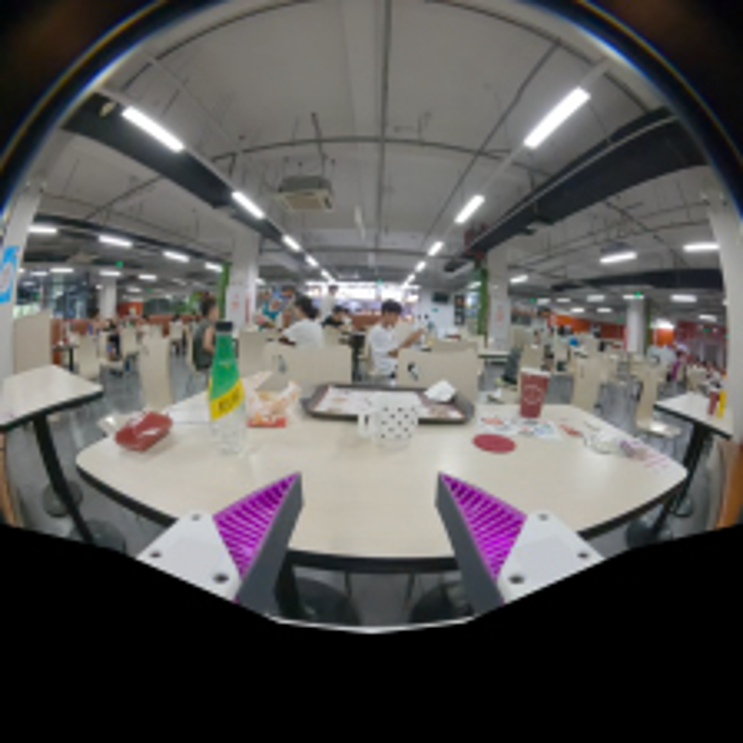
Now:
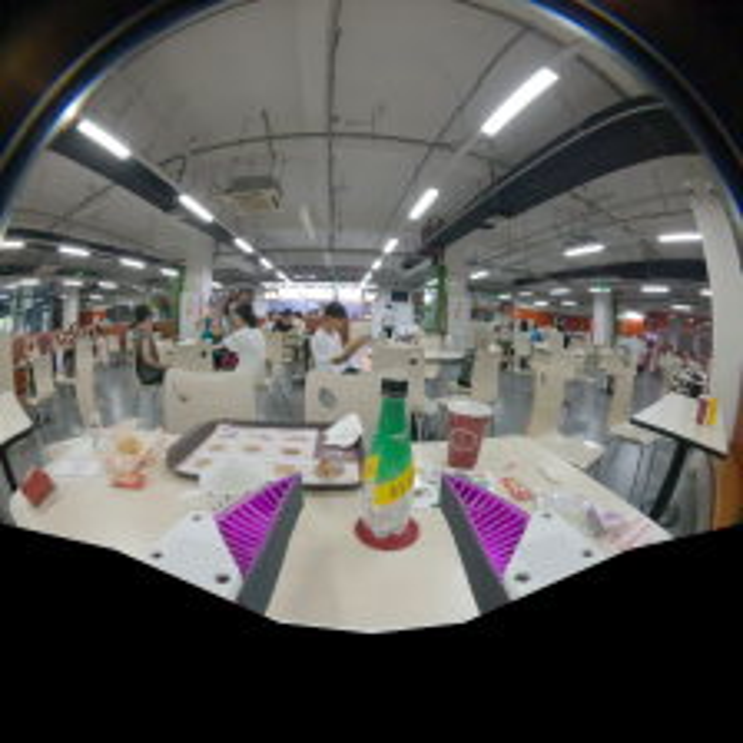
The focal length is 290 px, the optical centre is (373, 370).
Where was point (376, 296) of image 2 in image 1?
[418, 297]
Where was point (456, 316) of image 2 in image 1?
[497, 320]
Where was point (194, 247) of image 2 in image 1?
[240, 243]
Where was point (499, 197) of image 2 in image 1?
[539, 204]
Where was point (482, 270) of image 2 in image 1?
[522, 274]
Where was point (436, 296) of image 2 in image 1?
[478, 299]
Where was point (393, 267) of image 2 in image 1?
[435, 269]
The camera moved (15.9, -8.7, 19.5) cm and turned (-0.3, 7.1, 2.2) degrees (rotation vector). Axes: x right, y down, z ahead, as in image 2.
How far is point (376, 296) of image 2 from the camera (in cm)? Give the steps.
Match in image 1: (418, 297)
Lens distortion: small
Without the rotation = (418, 297) rotated by (0.3, -7.1, -2.2) degrees = (379, 295)
Shift in x = 379 - 376 = 3 px, too small to triangulate
Depth by eye ≈ 802.1 cm
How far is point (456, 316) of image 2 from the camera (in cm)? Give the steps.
Match in image 1: (497, 320)
Lens distortion: too large to triangulate
Depth by eye ≈ 727.8 cm
